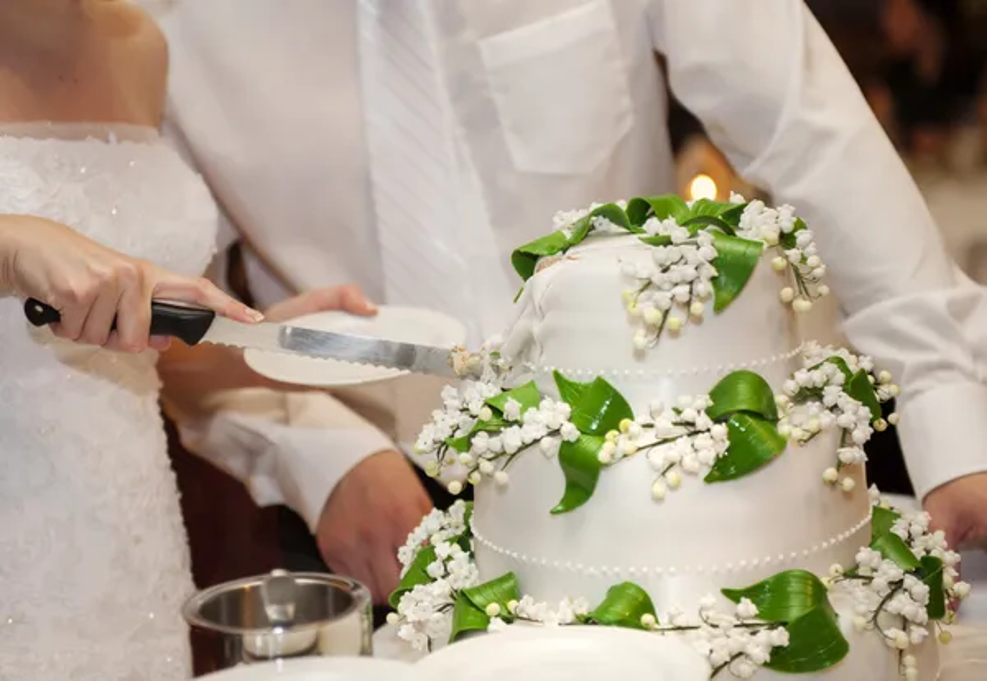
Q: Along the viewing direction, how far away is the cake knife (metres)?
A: Roughly 1.40m.
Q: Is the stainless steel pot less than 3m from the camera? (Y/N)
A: Y
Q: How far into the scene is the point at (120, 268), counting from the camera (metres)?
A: 1.42m.
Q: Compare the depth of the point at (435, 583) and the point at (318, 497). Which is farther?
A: I'd go with the point at (318, 497).
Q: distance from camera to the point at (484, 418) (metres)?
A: 1.31m.
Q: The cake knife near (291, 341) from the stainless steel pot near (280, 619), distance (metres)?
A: It's about 0.22m.
